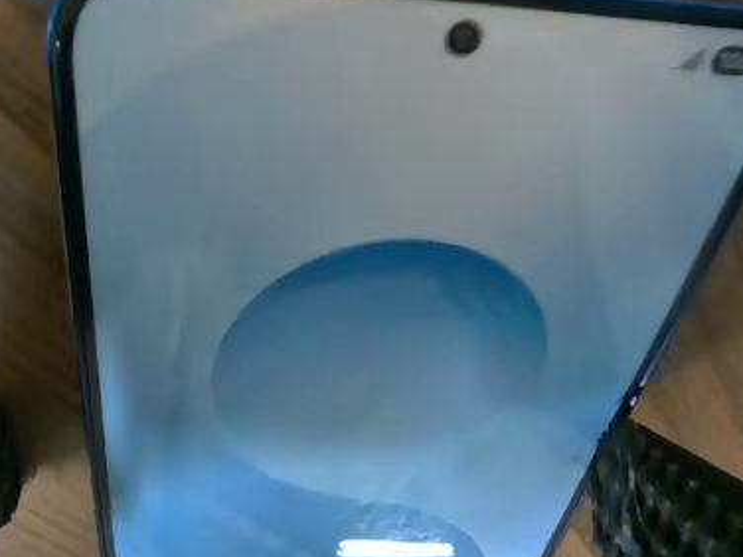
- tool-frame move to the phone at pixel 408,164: Right 13 millimeters; up 47 millimeters; back 0 millimeters
